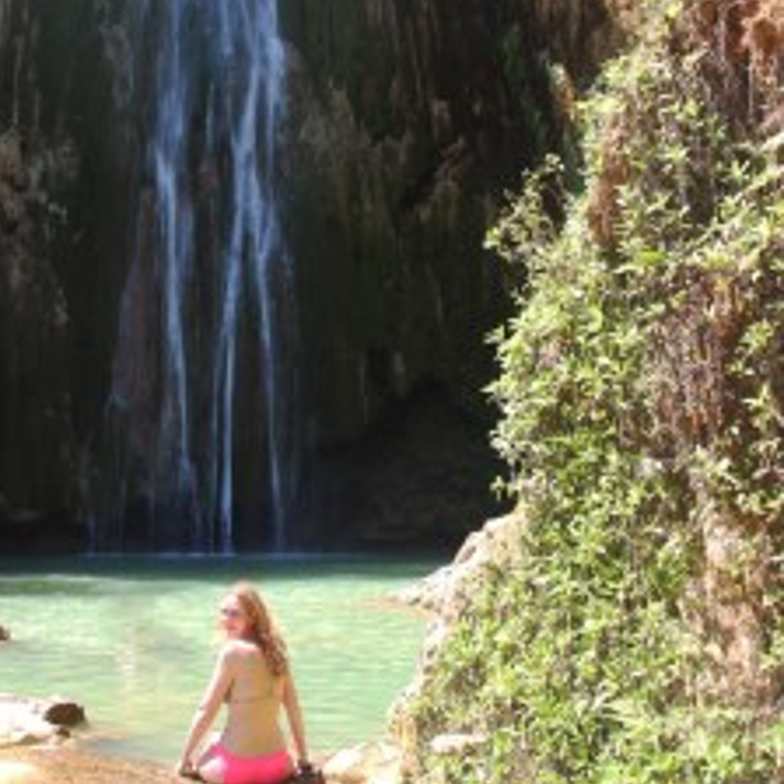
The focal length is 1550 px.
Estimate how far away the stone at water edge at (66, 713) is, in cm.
752.0
